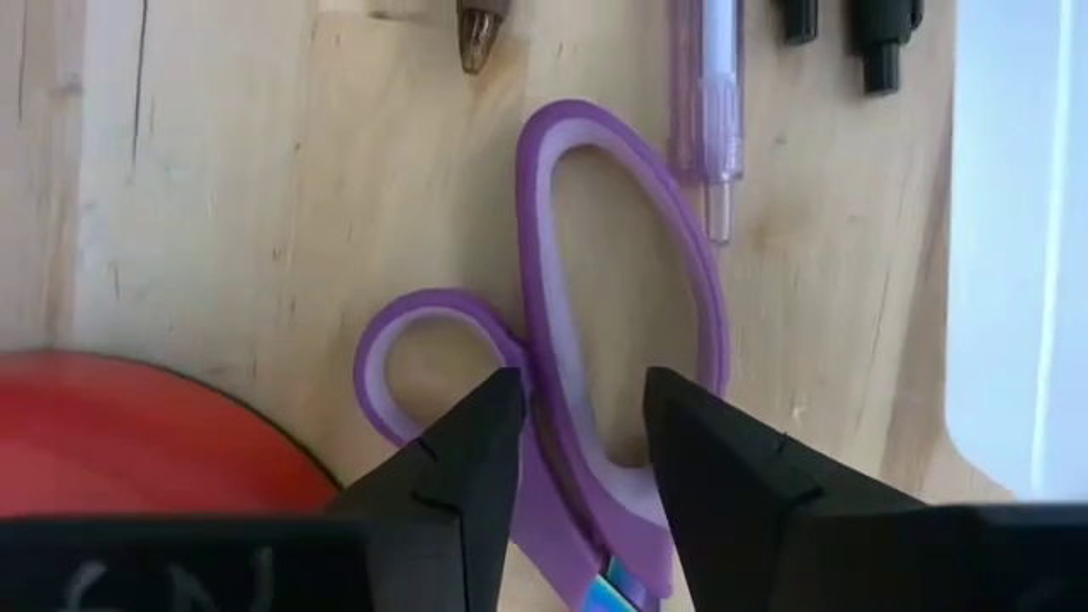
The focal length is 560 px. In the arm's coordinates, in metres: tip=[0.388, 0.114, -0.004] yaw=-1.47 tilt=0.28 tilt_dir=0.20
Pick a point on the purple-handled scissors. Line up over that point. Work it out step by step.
Purple-handled scissors: pixel (548, 340)
Spot straight below the gripper: (597, 400)
Error right in the image ≈ -0.010 m
Error up in the image ≈ 0.012 m
Image right, in the arm's axes = (cos(yaw), sin(yaw)) = (cos(-1.47), sin(-1.47)) = (0.101, -0.995)
Image up, in the arm's axes = (-sin(yaw), cos(yaw)) = (0.995, 0.101)
Move = error right * image right + error up * image up = -0.010 * (0.101, -0.995) + 0.012 * (0.995, 0.101) = (0.011, 0.011) m
New position = tip + move = (0.388, 0.114) + (0.011, 0.011) = (0.399, 0.125) m
Distance to move = sqrt(0.011^2 + 0.011^2) = 0.016 m
Lined up before the move (within 0.02 m)? 0.016 < 0.02, so yes
